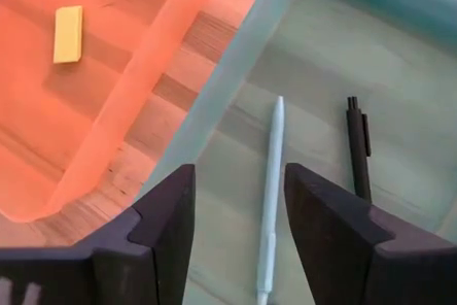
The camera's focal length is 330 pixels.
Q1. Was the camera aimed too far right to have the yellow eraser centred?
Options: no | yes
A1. yes

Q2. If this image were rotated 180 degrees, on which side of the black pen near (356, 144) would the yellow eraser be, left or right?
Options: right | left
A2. right

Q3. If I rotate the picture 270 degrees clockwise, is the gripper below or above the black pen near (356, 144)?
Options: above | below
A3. below

